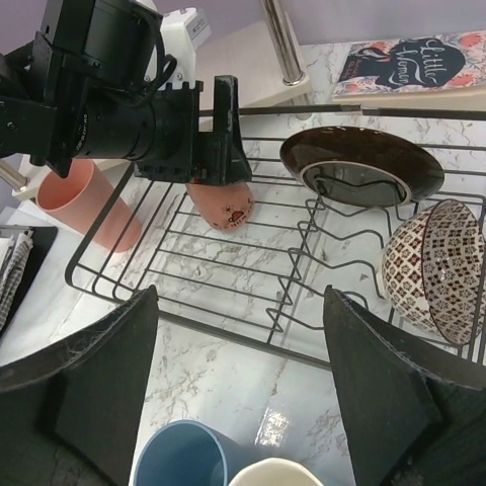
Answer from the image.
<question>How far forward is the salmon-pink mug near (75, 199), measured from the fingertips along where the gripper points? Reply in plain English.</question>
<answer>It's 26.1 centimeters.</answer>
<question>How far forward is the dish rack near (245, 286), measured from the fingertips along where the gripper points? Reply in plain English.</question>
<answer>It's 18.6 centimeters.</answer>
<question>For alignment with the dish rack, what lateral step should the arm take? Reply in plain English.</question>
<answer>Looks like 0.4 centimeters right.</answer>
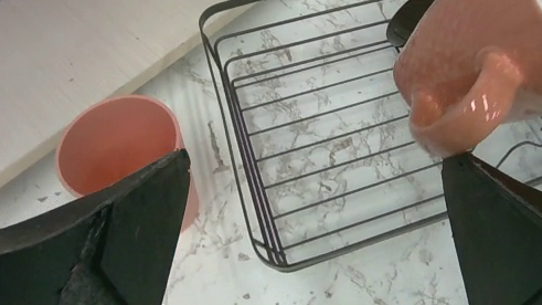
<question>How far forward is the salmon-pink tumbler, measured from the fingertips along where the gripper points? Reply in plain English.</question>
<answer>It's 12.7 centimeters.</answer>
<question>How far forward is the dish rack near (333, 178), measured from the fingertips along where the gripper points? Reply in plain English.</question>
<answer>It's 14.0 centimeters.</answer>
<question>For alignment with the salmon-pink tumbler, what lateral step should the arm take? Reply in plain English.</question>
<answer>Looks like 16.2 centimeters left.</answer>
